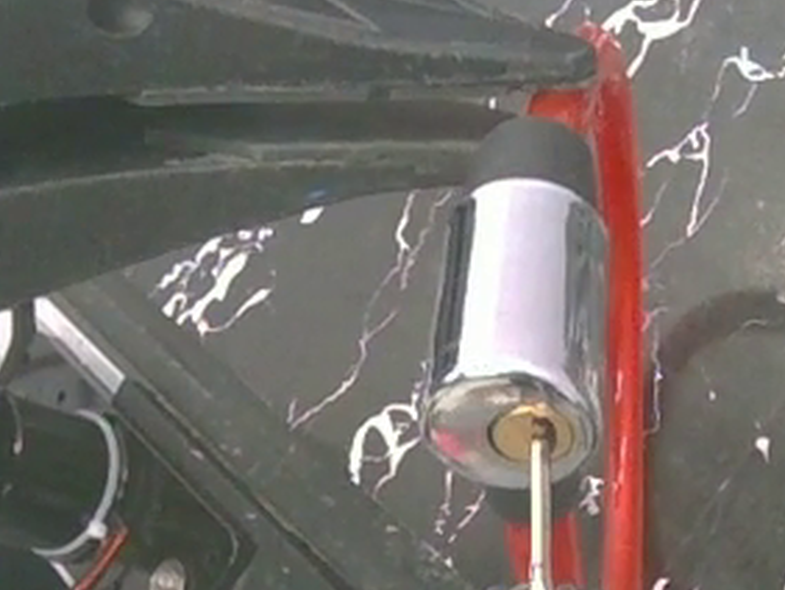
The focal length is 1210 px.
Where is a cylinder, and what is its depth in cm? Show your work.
Location: (519, 313)
Edges: (438, 301), (605, 305)
Apparent span = sqrt((605 - 438)**2 + (305 - 301)**2) = 167 px
True span ~ 2.3 cm
Distance = focal length * true span / apparent span = 1210 * 2.3 / 167 = 16.7 cm
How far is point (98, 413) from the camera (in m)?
0.534
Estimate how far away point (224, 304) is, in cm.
52.6
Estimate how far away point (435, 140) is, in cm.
21.1
